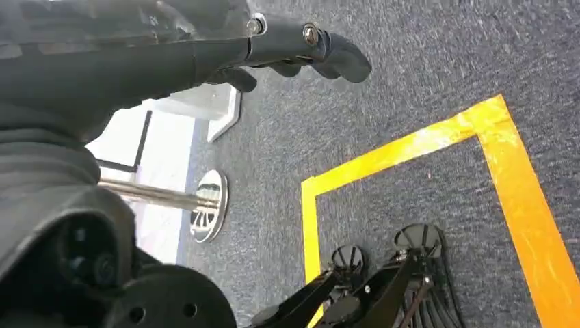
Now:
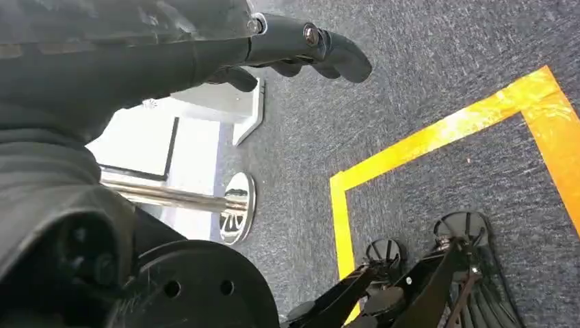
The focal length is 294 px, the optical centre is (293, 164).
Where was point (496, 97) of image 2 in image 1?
[457, 119]
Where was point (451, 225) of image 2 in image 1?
[409, 236]
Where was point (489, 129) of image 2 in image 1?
[449, 148]
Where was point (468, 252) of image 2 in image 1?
[423, 263]
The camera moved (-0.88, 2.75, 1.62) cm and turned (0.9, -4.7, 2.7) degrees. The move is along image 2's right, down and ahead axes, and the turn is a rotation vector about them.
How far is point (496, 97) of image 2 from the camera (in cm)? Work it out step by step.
In image 1: (457, 119)
Lens distortion: small
With the camera's turn undone = (457, 119) rotated by (-0.9, 4.7, -2.7) degrees = (487, 113)
Shift in y = 113 - 97 = 16 px
Pixels from centre = 113 - 164 = -51 px
Depth = (focal length * move down - pixels from centre * move ahead) / shift = (294 * 2.75 - (-51) * 1.62) / 16 = (808.5 - (-82.62)) / 16 = 891.12 / 16 = 55.7 cm
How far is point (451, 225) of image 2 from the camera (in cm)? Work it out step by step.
In image 1: (409, 236)
Lens distortion: small
With the camera's turn undone = (409, 236) rotated by (-0.9, 4.7, -2.7) degrees = (442, 237)
Shift in y = 237 - 225 = 12 px
Pixels from centre = 237 - 164 = 73 px
Depth = (focal length * move down - pixels from centre * move ahead) / shift = (294 * 2.75 - 73 * 1.62) / 12 = (808.5 - 118.26) / 12 = 690.24 / 12 = 57.5 cm
